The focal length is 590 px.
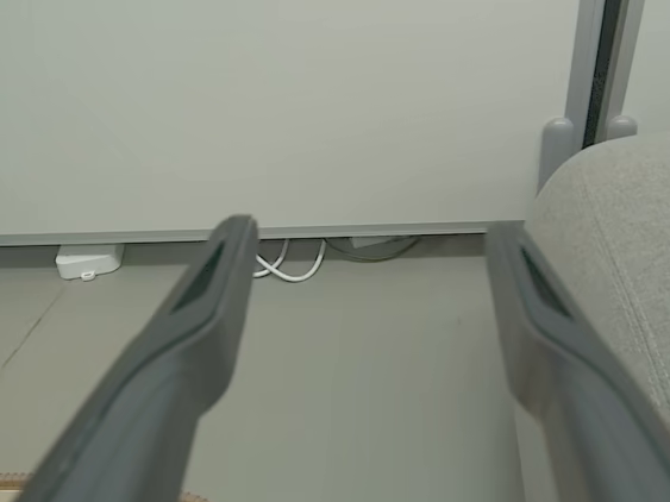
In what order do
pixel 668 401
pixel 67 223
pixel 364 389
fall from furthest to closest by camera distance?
1. pixel 67 223
2. pixel 364 389
3. pixel 668 401

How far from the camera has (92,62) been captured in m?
0.739

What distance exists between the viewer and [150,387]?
74 mm

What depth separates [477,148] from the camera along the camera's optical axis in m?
0.765

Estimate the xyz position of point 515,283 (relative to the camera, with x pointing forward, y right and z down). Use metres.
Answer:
(0.085, 0.027, 0.005)

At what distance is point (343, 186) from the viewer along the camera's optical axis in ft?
2.686

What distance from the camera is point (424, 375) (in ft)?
2.383

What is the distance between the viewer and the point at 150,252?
3.239 ft

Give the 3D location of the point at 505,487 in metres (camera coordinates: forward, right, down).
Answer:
(0.601, 0.174, 0.242)

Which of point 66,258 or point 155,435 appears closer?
point 155,435

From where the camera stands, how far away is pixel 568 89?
0.703m

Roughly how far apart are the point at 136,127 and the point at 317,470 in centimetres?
49.5

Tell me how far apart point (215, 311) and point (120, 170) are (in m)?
0.813

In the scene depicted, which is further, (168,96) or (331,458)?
(168,96)

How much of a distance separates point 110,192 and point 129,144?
9.2cm

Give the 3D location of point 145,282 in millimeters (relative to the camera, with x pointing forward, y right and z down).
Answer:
(925, -294, 47)

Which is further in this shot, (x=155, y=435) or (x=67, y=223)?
(x=67, y=223)

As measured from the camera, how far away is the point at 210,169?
820 mm

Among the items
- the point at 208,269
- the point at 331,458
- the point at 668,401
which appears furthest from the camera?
the point at 331,458

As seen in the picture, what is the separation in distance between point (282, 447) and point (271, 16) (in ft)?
1.641

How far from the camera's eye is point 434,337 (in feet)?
2.547

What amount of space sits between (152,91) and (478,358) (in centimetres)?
54.3

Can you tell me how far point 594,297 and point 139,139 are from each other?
64.6cm
